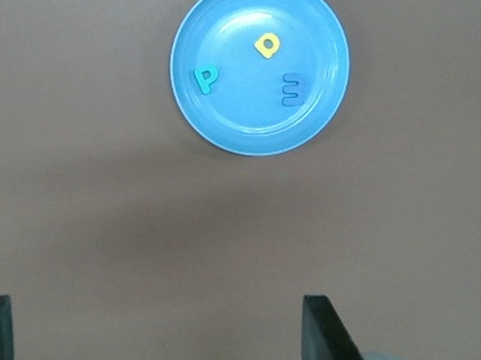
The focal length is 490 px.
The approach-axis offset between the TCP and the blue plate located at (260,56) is 40.5 centimeters.
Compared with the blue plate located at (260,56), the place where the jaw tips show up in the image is lower.
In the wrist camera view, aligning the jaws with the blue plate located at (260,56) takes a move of 8.9 centimeters right and 9.9 centimeters up.
